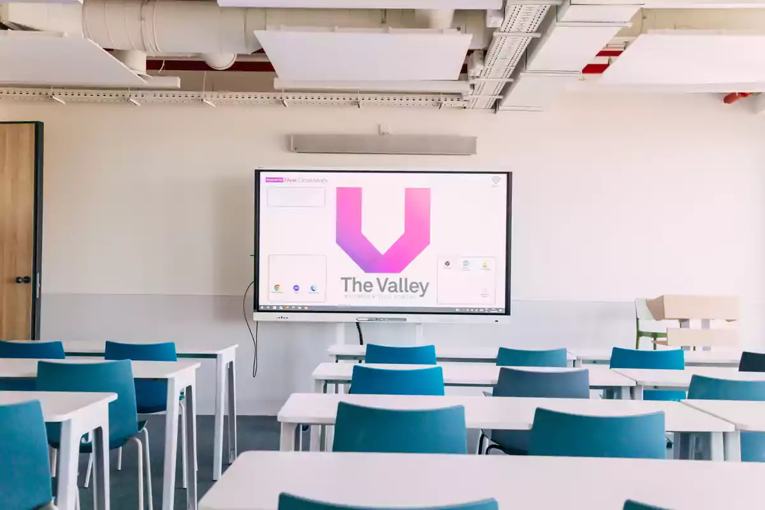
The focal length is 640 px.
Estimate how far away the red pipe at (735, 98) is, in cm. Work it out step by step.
Edge pixels: (722, 102), (752, 92)
Actual size ≈ 27.4 cm
Size in pixels = √((752 - 722)² + (102 - 92)²) = 32 px
Distance = focal length · actual size / size in pixels = 640 · 27.4 / 32 = 548.0 cm
